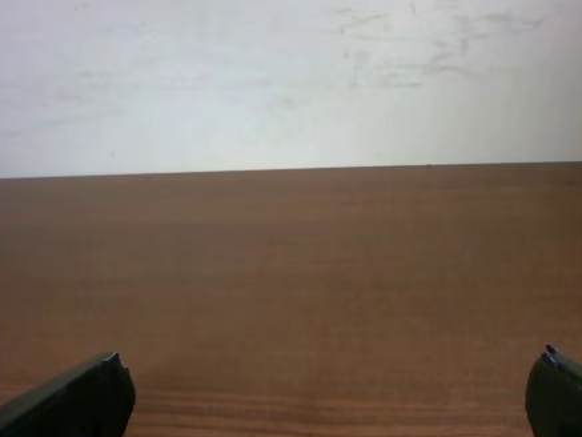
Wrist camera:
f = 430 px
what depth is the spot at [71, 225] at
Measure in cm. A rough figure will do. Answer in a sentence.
The depth at the spot at [71, 225] is 54 centimetres.
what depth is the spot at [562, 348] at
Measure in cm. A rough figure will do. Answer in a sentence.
The depth at the spot at [562, 348] is 30 centimetres.
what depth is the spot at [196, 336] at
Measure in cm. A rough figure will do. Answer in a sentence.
The depth at the spot at [196, 336] is 35 centimetres.
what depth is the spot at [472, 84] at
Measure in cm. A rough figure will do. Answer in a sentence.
The depth at the spot at [472, 84] is 54 centimetres.
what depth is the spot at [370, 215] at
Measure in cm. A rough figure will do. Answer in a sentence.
The depth at the spot at [370, 215] is 50 centimetres.
